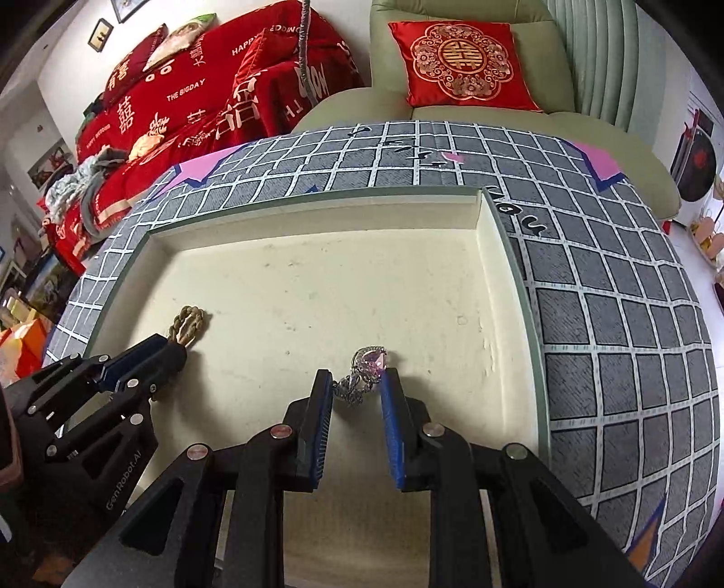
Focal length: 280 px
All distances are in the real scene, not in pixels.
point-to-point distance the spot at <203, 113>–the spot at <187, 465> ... 162.3 cm
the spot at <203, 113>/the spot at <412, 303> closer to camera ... the spot at <412, 303>
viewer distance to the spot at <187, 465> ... 5.5 cm
